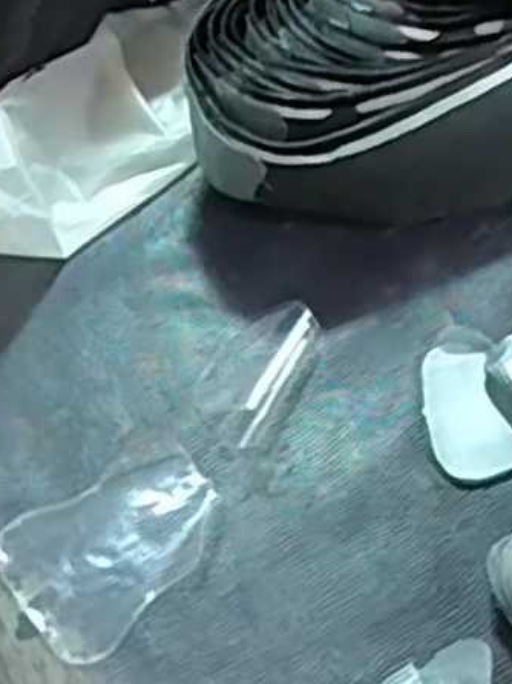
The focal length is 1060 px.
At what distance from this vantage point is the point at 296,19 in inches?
16.96

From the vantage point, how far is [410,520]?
0.383 metres

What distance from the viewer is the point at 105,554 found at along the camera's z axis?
1.227ft

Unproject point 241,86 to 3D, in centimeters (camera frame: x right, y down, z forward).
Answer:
(-0.6, -10.2, 41.9)

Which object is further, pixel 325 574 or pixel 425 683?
pixel 325 574

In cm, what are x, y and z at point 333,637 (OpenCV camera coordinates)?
(2.6, 9.7, 35.7)

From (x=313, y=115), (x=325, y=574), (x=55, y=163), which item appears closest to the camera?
(x=325, y=574)

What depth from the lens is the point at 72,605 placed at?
1.195ft

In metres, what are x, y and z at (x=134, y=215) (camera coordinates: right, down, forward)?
(-0.053, -0.056, 0.465)

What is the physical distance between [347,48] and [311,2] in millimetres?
32

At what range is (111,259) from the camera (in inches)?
17.81

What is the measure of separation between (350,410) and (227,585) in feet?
0.270

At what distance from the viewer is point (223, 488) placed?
0.389 meters

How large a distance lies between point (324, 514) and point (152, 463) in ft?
0.214

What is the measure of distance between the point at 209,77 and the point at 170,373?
12.0 centimetres

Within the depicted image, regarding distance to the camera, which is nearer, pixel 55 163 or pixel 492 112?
pixel 492 112

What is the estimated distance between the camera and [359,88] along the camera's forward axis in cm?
41.7

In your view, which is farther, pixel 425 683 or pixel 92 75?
pixel 92 75

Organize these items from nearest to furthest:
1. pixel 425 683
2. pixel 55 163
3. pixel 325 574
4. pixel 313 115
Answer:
1. pixel 425 683
2. pixel 325 574
3. pixel 313 115
4. pixel 55 163

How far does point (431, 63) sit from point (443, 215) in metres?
0.068

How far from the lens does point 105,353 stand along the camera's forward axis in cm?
42.8

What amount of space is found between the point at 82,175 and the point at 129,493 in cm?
15.7

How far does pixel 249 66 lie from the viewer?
0.422 metres
